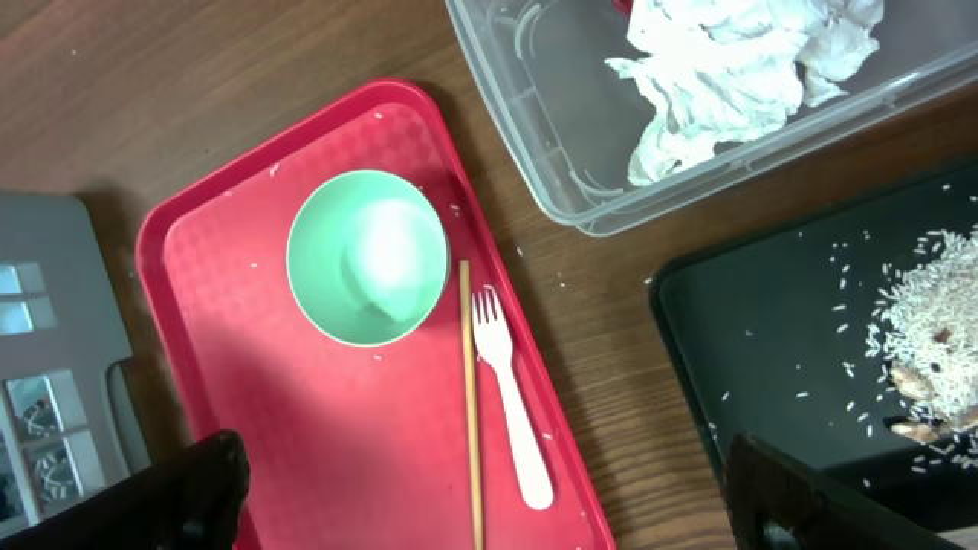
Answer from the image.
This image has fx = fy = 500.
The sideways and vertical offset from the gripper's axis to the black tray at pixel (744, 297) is 168 millimeters to the right and 76 millimeters down.
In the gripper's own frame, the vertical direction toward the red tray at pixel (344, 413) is down.
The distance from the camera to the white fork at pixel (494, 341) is 352 millimeters.
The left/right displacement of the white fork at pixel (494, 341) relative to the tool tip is 6 millimeters to the right.
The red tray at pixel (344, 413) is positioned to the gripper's left.
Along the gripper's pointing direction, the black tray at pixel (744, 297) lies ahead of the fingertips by 215 millimeters.
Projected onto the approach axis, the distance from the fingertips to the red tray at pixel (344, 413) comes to 238 millimeters.
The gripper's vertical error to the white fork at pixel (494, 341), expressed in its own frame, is 119 millimeters down.
